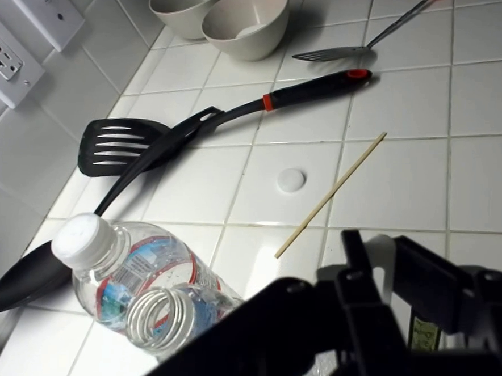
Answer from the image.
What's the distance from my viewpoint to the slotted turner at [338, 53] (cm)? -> Approximately 54.3 centimetres.
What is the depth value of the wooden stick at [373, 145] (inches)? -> Around 17.5 inches.
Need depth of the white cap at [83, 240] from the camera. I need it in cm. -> It's 20.4 centimetres away.
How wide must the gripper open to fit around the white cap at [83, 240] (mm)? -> 26 millimetres wide.
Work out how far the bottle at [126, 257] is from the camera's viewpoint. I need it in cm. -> Roughly 22.2 centimetres.
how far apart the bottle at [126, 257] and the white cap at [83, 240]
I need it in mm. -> About 25 millimetres apart.
